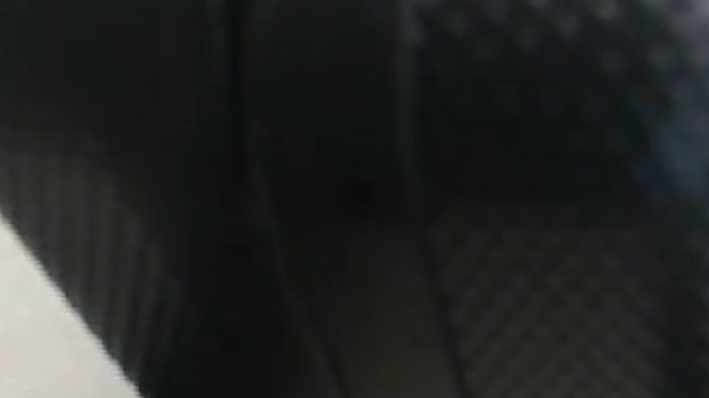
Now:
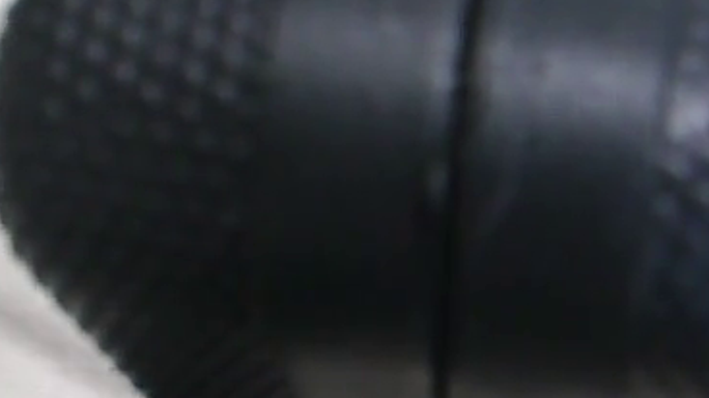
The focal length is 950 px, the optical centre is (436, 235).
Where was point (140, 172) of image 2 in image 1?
moved
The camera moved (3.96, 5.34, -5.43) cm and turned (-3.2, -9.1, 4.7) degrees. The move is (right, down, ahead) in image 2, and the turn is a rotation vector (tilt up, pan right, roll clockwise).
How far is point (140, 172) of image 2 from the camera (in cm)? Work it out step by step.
Match in image 1: it moved, so can't triangulate
Depth by eye ≈ 5.1 cm
